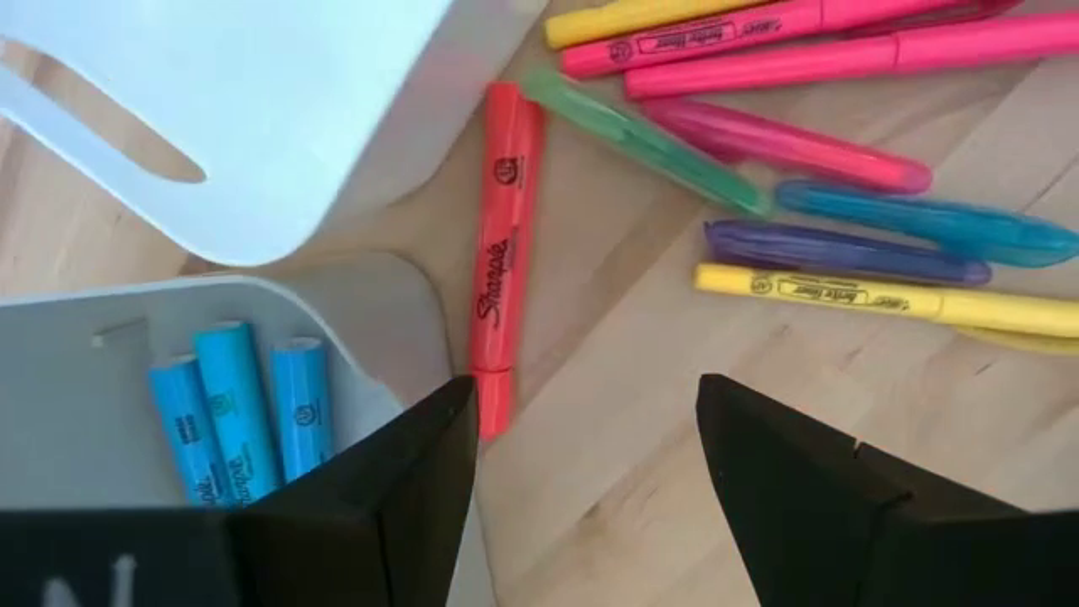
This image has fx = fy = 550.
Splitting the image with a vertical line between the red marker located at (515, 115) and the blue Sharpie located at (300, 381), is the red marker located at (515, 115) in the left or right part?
right

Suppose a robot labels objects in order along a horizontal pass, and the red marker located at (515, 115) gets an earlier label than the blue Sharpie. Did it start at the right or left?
right

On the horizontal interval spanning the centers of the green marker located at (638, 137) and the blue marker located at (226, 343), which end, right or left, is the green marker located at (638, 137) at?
right

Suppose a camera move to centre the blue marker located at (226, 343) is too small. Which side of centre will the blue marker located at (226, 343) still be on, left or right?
left

